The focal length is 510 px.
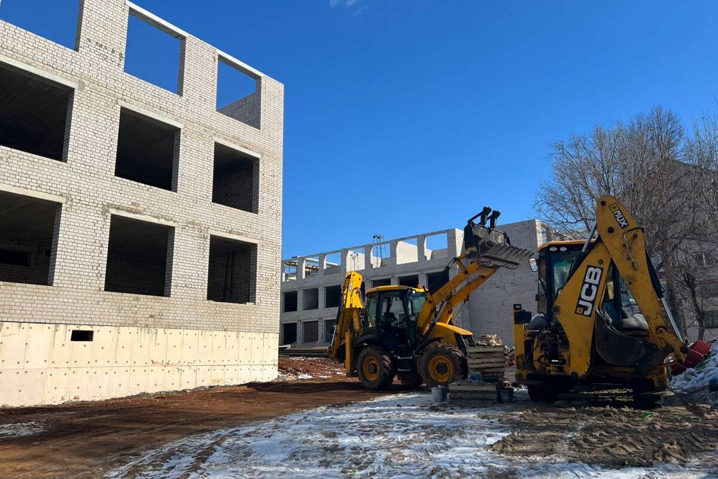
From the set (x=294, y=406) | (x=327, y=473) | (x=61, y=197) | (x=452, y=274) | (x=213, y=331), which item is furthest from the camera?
(x=452, y=274)

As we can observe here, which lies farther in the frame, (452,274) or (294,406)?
(452,274)

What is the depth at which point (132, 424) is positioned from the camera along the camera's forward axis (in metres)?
9.15

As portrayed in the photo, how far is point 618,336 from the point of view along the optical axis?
25.7 ft

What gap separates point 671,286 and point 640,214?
2896mm

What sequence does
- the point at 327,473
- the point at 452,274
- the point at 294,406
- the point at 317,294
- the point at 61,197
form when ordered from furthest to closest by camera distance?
the point at 317,294, the point at 452,274, the point at 61,197, the point at 294,406, the point at 327,473

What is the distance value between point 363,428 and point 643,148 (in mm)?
18077

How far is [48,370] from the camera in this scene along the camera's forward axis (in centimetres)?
1251

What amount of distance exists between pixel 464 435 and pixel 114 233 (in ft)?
50.7

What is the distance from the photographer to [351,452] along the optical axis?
5875mm

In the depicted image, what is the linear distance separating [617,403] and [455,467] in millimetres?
5317

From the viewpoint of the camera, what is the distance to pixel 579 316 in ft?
26.5

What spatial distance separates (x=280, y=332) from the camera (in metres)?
46.8

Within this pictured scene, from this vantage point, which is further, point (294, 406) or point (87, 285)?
point (87, 285)

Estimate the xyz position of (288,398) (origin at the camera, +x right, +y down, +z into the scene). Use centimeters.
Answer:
(-180, 404, 1285)

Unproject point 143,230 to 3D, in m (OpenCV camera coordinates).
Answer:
(-7.34, -0.32, 17.27)

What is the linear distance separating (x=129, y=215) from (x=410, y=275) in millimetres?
24883

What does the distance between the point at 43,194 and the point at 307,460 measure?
1126 centimetres

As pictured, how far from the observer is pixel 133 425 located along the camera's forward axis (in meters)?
9.00

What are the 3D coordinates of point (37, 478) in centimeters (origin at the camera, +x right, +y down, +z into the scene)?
(-361, 268, 568)

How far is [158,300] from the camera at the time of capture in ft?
50.0

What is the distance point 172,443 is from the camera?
7.16 meters
